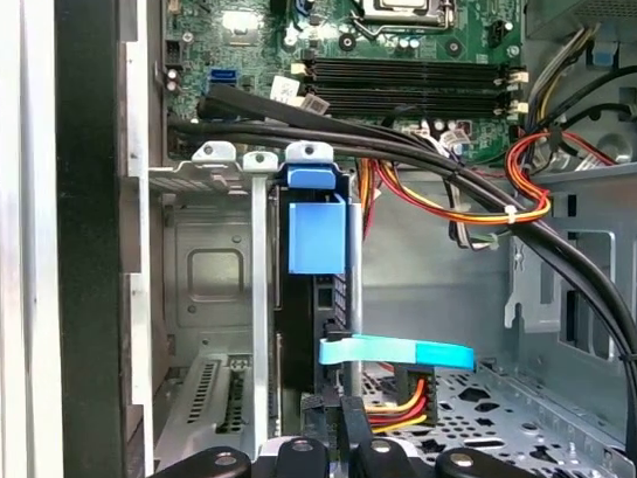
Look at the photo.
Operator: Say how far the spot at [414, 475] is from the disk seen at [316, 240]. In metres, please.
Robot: Roughly 0.091 m.
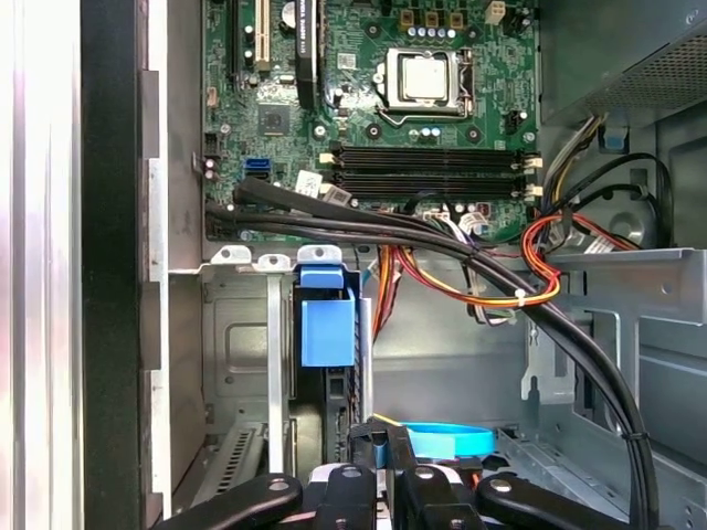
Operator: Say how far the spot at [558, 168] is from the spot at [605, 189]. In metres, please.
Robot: Roughly 0.052 m.
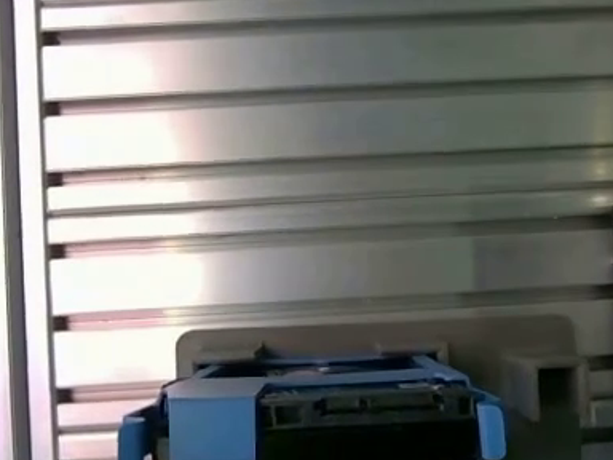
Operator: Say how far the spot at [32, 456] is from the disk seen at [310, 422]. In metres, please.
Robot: Roughly 0.226 m.
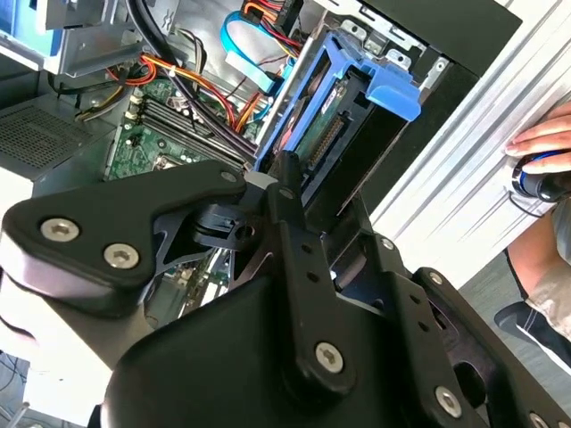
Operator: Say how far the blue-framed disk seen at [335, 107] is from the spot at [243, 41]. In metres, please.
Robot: Roughly 0.286 m.
